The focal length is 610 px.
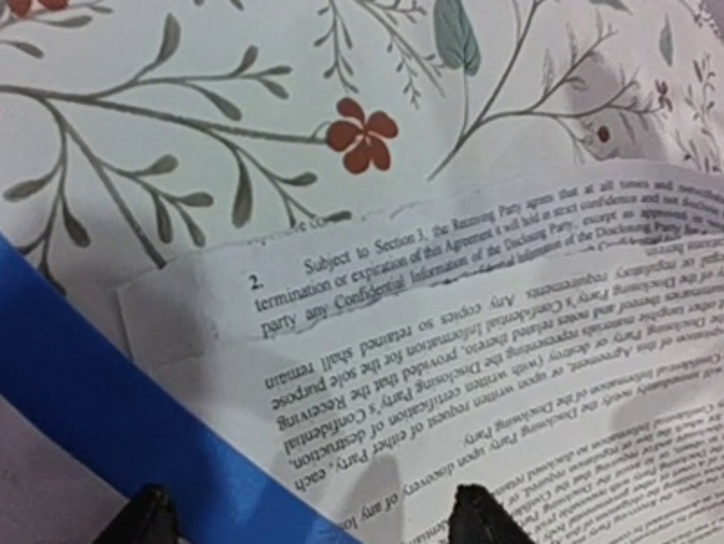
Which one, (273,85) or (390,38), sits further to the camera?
(390,38)

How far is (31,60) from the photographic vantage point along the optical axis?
9.3 centimetres

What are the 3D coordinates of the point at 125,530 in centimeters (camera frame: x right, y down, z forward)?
(-3.3, 3.8, 7.9)

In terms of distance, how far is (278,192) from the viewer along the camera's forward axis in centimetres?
12.0

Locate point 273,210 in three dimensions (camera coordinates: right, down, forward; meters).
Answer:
(-0.017, -0.012, 0.119)

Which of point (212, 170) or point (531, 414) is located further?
point (531, 414)

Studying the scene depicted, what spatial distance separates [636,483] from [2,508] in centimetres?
16.3

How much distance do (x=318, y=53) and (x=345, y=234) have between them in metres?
0.041

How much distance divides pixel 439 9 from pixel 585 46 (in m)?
0.073

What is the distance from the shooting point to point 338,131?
13.0 cm

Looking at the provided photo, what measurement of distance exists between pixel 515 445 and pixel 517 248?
0.051 metres

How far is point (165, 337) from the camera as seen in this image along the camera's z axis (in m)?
0.104

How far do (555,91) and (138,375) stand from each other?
0.482 ft

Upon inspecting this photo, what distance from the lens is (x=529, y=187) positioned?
0.538 ft

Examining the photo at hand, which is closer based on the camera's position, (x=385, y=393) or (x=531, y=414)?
(x=385, y=393)

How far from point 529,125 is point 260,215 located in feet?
0.299

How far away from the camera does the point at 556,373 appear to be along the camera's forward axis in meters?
0.153

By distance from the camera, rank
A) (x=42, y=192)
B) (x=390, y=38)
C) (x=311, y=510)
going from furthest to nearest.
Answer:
(x=390, y=38), (x=311, y=510), (x=42, y=192)

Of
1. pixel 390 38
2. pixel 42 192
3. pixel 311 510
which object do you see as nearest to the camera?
pixel 42 192

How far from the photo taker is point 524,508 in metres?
0.152

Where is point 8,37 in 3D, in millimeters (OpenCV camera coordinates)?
(-62, -40, 90)

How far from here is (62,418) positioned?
91mm

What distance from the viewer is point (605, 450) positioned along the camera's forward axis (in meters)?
0.161
